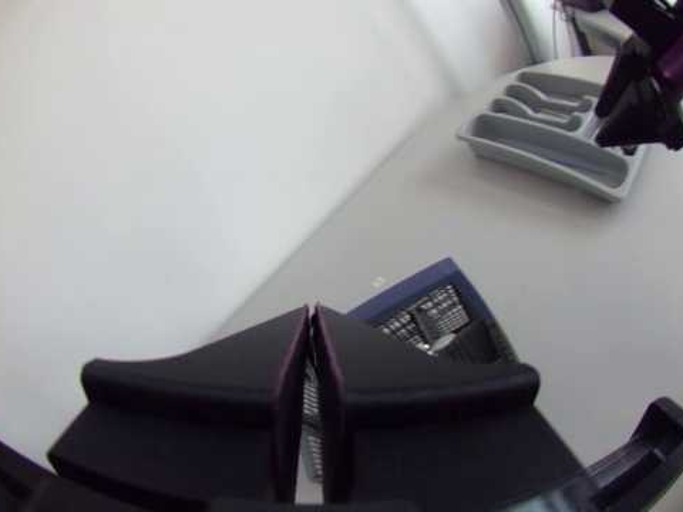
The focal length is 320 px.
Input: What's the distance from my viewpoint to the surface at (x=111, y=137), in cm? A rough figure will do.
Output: approx. 48 cm
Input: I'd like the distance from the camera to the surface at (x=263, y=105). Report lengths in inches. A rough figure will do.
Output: approx. 24 in
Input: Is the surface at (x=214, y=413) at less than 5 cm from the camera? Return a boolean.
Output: true
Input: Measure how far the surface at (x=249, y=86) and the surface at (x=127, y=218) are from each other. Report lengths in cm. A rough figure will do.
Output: approx. 38 cm
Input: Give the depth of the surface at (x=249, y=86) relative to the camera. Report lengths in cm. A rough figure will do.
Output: approx. 58 cm
